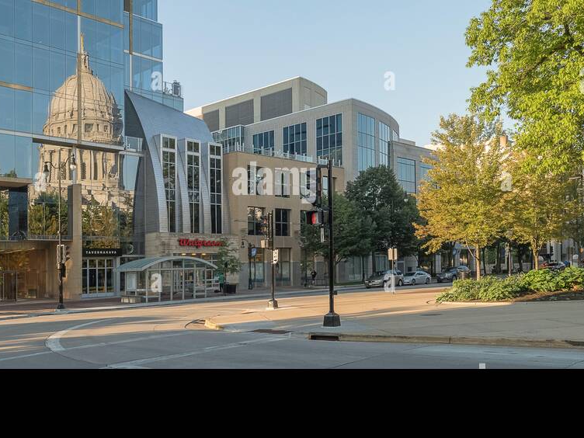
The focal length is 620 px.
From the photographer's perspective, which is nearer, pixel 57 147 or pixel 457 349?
pixel 457 349

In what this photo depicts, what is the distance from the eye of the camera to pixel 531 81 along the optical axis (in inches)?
1080

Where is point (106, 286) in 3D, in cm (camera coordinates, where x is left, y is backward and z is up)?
(1456, -4781, -526)

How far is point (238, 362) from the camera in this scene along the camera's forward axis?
39.3 ft

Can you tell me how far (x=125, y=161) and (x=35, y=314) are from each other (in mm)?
20138

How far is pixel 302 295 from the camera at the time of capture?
44.6m

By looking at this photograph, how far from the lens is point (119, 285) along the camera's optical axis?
48991mm

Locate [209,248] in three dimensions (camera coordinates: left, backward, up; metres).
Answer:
(7.14, -52.91, -2.51)

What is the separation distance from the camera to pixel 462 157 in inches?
1495

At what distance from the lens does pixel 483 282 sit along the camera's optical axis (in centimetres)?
2697

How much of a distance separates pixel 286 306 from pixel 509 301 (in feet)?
34.8

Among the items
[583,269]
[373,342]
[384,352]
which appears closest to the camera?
[384,352]

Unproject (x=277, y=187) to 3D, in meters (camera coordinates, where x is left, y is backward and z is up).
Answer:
(1.44, -60.83, 3.10)

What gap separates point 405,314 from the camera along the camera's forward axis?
22.0 metres

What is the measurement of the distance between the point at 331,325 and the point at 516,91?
15559mm

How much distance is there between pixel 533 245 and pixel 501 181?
36.4 feet

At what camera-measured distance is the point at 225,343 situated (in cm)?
1575

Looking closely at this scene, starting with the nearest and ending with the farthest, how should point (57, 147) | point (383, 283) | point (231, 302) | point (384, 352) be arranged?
point (384, 352) → point (231, 302) → point (57, 147) → point (383, 283)

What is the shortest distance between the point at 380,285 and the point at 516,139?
27.5m

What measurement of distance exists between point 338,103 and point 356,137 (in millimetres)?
4749

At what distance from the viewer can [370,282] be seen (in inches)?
2100

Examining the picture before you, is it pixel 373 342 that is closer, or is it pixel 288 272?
pixel 373 342

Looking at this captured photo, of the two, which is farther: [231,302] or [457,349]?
[231,302]
